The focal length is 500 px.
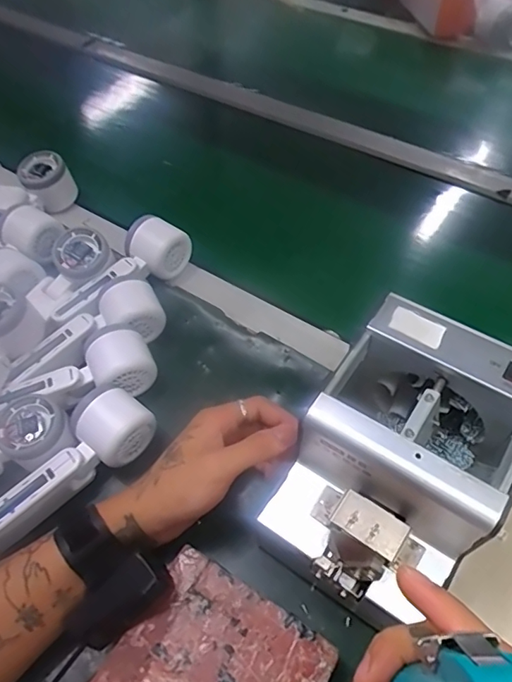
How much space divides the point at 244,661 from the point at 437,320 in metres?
0.263

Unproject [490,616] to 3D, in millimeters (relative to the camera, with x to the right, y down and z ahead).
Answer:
(175, 206, 375)

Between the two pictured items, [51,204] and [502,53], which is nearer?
[51,204]

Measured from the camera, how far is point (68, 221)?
2.000 feet

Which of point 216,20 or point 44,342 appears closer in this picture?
point 44,342

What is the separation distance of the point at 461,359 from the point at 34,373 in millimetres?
359

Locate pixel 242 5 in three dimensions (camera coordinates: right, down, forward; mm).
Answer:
(-27, -685, 1056)

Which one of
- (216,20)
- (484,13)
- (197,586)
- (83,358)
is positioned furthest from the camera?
(216,20)

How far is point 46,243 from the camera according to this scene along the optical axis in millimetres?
552

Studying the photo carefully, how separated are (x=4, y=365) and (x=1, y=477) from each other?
0.326 ft

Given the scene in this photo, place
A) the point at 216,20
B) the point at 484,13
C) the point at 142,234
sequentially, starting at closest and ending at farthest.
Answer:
1. the point at 142,234
2. the point at 484,13
3. the point at 216,20

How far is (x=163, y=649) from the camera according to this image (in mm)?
332

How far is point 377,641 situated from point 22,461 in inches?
12.06

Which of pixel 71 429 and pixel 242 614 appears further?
pixel 71 429

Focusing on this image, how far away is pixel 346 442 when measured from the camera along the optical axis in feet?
1.023

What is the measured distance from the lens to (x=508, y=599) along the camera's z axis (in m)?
0.380

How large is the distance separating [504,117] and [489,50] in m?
0.139

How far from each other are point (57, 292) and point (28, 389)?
0.115m

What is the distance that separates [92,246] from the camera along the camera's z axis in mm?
517

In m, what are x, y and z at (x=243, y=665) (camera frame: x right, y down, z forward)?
(-0.008, 0.214, 0.326)

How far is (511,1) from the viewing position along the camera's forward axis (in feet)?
2.689

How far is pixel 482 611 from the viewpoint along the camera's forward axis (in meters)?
0.377

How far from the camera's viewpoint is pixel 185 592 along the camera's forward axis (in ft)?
1.156
